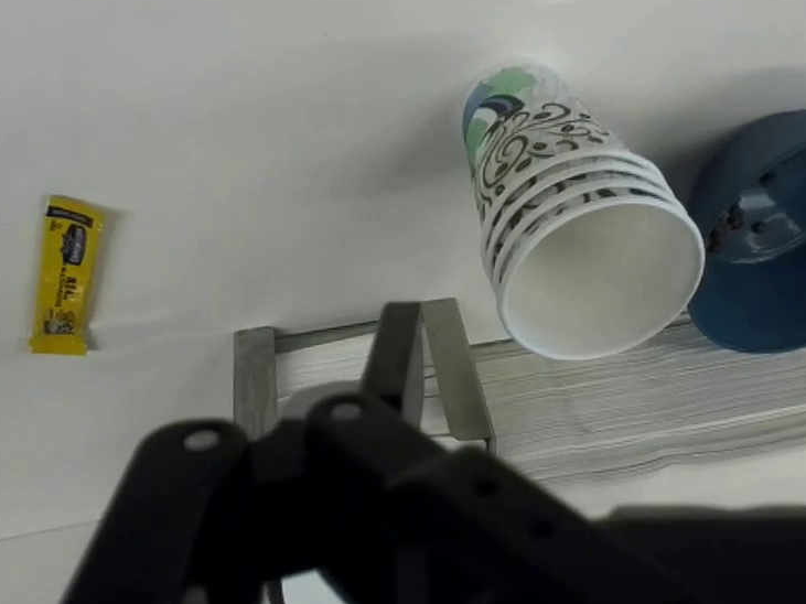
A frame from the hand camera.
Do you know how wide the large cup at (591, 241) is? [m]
0.080 metres.

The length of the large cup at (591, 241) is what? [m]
0.151 metres.

